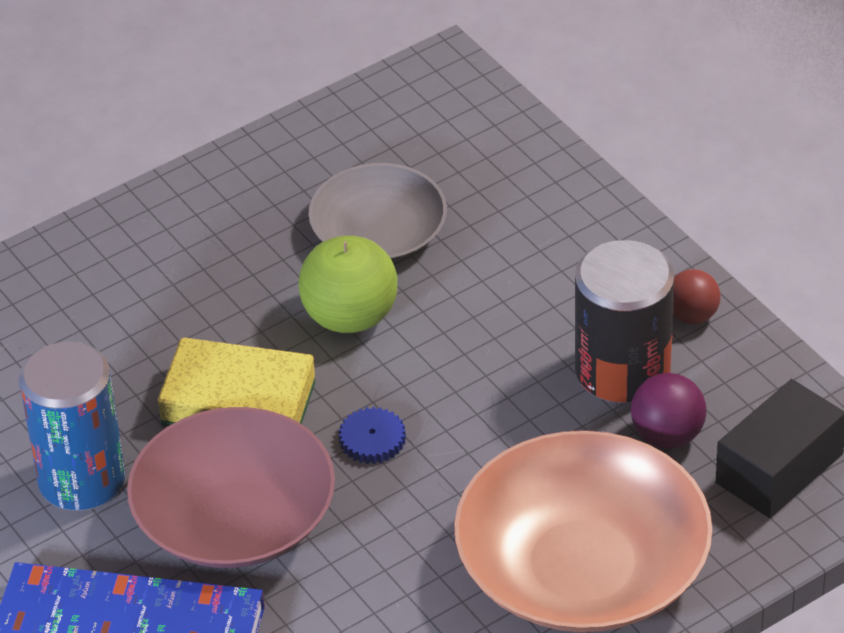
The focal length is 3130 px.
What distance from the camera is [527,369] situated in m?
2.427

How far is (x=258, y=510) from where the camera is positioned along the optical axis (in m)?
2.331

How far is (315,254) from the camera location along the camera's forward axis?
2431 millimetres

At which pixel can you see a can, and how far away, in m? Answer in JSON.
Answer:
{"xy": [72, 425], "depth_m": 2.269}

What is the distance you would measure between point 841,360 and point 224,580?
132.1 cm

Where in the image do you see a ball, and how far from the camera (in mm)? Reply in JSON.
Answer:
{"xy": [694, 296], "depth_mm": 2425}

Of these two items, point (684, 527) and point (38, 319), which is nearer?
point (684, 527)

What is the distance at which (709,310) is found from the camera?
2.433m

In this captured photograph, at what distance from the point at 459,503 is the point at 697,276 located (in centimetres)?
29.4

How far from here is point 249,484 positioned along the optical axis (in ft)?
7.705

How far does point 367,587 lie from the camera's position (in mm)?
2281

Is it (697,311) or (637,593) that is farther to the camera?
(697,311)

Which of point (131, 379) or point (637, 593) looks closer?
point (637, 593)

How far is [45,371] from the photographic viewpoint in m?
2.275

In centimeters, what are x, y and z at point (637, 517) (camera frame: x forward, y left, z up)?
(231.0, -15.9, -14.8)

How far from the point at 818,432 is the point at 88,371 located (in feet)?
1.766

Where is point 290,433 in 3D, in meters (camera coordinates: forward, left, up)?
(2.345, 0.098, -0.088)

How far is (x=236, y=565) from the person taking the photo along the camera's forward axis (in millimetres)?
2256

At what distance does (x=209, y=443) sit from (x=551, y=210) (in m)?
0.376
